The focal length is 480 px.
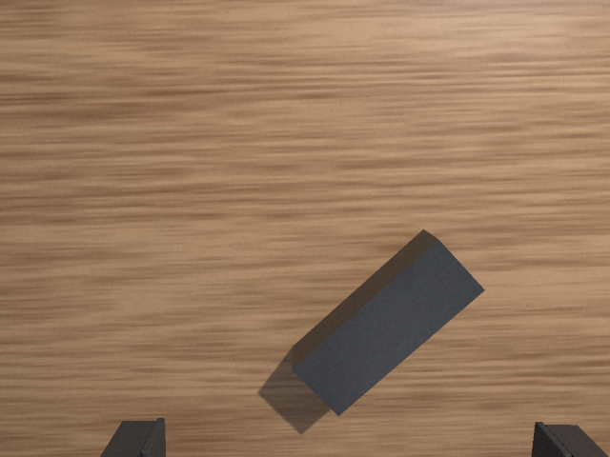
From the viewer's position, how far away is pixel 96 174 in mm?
256

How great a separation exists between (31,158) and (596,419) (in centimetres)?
35.3

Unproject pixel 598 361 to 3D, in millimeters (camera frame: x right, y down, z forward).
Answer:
(170, 77, 275)

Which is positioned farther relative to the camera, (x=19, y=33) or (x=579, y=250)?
(x=579, y=250)

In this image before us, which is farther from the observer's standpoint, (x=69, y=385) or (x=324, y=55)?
(x=69, y=385)

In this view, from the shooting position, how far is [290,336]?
0.27m

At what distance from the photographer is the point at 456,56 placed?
246 mm

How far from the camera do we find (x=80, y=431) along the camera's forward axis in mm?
281

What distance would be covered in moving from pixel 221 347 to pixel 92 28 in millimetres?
183

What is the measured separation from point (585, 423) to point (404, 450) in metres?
0.11

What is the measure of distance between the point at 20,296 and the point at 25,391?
0.189 feet

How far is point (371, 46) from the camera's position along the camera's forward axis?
0.805ft

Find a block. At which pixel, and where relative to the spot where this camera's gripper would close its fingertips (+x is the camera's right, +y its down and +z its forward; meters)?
(383,322), offset (0.027, -0.016, 0.106)

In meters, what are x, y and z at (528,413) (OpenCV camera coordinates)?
(0.132, 0.109, 0.280)

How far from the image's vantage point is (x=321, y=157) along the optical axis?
25.5 centimetres

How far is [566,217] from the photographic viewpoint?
10.27 inches

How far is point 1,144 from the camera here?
0.25 m
